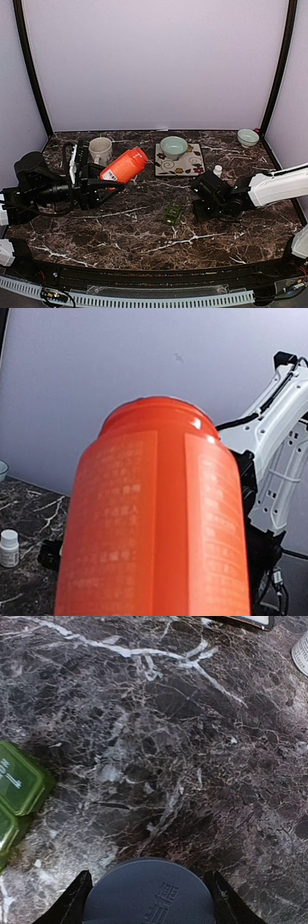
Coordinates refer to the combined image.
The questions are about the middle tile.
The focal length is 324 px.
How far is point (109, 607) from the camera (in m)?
0.061
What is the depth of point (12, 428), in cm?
87.8
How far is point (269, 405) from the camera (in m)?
0.367
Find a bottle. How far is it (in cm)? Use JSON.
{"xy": [150, 567], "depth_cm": 6.3}
